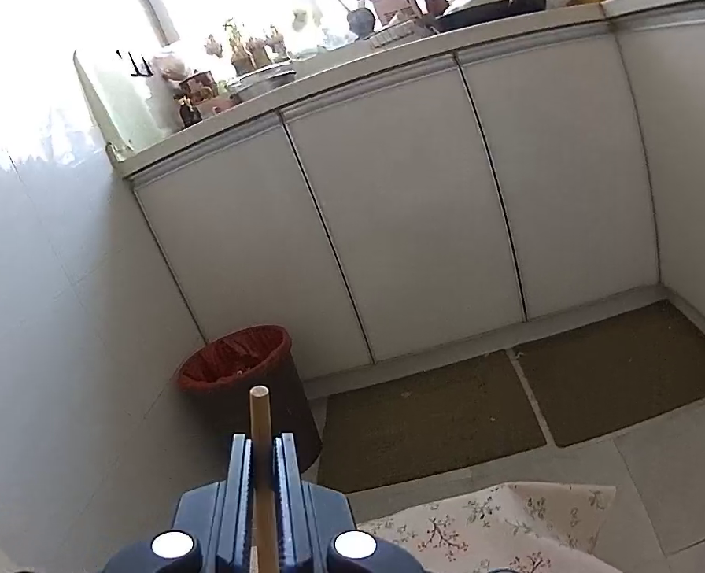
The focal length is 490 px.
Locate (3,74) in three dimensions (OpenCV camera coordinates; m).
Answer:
(-0.645, -0.438, 0.695)

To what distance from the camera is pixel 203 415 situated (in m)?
1.097

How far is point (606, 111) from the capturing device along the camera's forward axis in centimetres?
95.9

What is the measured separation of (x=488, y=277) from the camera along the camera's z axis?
1131 mm

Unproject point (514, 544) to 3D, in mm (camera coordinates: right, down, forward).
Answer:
(176, 253, 426)

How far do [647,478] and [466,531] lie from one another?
1.625ft

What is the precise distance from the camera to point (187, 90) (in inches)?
57.98

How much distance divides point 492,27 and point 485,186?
1.163 ft

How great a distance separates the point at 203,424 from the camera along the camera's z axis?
1087 mm

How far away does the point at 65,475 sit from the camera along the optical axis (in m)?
0.619

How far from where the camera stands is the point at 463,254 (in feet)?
3.648

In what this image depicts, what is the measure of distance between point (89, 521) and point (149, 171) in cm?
78.6

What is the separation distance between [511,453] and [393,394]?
387 millimetres

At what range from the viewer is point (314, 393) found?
1295 millimetres

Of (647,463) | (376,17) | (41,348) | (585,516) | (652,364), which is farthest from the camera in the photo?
(376,17)

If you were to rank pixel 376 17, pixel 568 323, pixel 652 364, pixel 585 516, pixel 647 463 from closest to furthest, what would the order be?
1. pixel 585 516
2. pixel 647 463
3. pixel 652 364
4. pixel 568 323
5. pixel 376 17

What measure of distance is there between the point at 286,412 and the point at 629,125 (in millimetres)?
1036

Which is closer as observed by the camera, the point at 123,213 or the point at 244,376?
the point at 244,376

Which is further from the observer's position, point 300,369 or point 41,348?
point 300,369

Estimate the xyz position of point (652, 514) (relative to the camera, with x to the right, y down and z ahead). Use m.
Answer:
(0.528, 0.356, 0.638)

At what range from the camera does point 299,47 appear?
150.1 cm

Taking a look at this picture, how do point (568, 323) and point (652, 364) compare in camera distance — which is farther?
point (568, 323)

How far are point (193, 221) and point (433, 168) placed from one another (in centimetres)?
56.7
